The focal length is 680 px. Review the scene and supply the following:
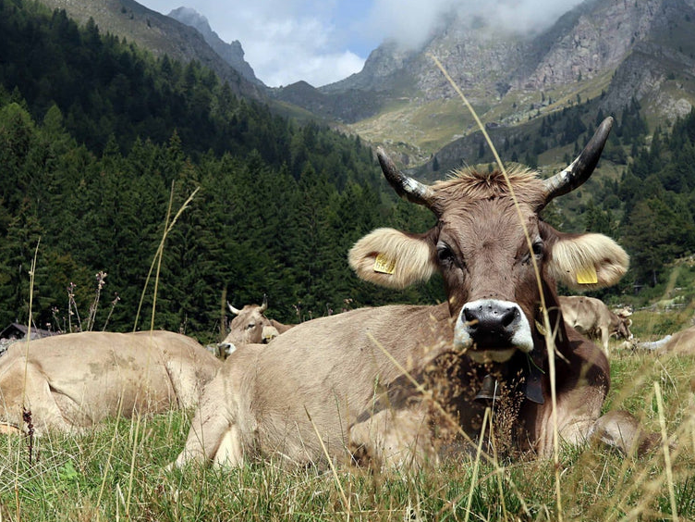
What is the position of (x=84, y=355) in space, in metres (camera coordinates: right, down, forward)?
(-3.41, 1.23, 8.90)

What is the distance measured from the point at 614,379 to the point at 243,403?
4.34 metres

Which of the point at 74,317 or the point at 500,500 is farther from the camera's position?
the point at 74,317

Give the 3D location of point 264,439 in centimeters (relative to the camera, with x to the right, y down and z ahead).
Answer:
(-64, 139, 536)

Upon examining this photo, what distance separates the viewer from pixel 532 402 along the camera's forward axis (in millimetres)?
4284

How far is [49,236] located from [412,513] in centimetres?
7699

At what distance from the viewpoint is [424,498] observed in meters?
2.69

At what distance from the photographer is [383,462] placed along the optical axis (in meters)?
4.00

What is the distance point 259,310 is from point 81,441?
634 inches

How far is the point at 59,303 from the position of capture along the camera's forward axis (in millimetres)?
49654

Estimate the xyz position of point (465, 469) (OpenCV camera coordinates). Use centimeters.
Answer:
(53, 94, 307)

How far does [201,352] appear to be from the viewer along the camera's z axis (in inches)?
395

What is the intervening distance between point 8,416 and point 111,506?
549 cm

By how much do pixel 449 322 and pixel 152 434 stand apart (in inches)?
101

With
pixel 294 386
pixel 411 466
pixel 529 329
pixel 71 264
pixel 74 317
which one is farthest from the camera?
pixel 71 264

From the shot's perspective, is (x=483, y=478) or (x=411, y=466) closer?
(x=483, y=478)

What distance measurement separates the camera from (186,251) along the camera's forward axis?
204 ft

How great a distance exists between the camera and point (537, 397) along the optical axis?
13.5ft

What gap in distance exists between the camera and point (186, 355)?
9624 mm

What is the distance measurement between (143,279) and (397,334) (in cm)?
6547

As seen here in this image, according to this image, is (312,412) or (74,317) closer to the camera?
(312,412)

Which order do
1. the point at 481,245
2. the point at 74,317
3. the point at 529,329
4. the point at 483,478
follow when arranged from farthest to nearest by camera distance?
the point at 74,317
the point at 481,245
the point at 529,329
the point at 483,478

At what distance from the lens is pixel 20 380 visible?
327 inches
